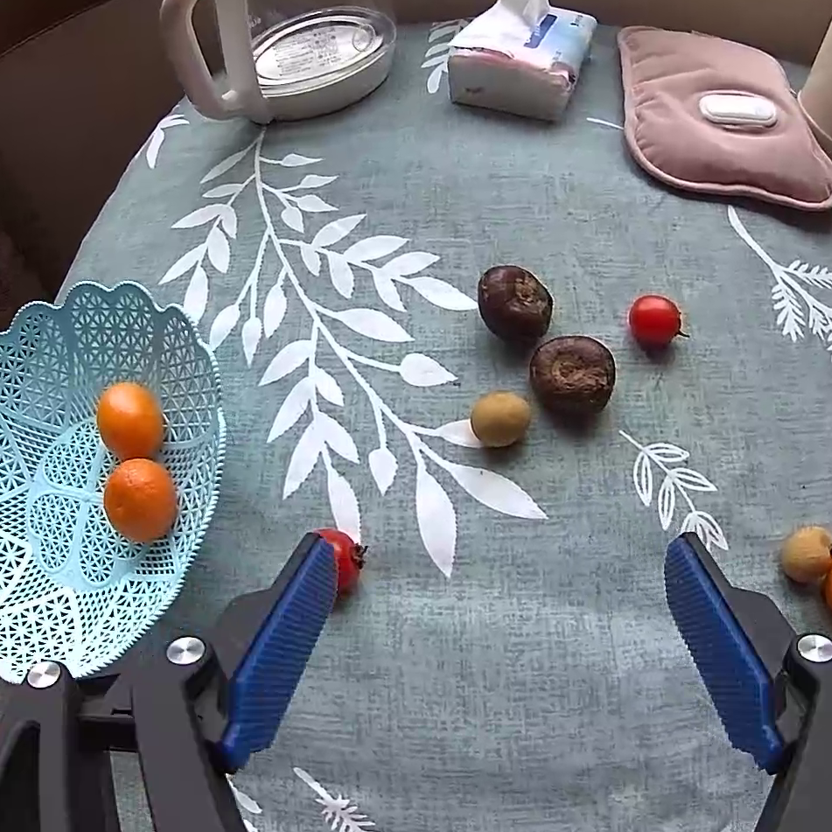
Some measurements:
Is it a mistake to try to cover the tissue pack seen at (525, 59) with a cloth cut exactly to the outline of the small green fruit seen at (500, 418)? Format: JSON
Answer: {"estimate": "yes"}
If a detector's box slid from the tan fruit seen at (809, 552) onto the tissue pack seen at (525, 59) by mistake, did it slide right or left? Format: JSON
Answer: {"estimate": "left"}
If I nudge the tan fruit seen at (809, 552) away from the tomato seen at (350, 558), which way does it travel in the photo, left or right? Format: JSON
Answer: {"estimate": "right"}
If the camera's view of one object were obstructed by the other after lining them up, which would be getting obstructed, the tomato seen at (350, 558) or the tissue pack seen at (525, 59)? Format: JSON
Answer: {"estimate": "the tissue pack"}
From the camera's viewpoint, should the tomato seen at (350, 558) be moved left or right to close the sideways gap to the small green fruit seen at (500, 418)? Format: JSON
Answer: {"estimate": "right"}
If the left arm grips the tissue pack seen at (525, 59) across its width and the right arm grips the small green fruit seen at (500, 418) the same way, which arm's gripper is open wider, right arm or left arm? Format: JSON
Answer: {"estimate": "left arm"}
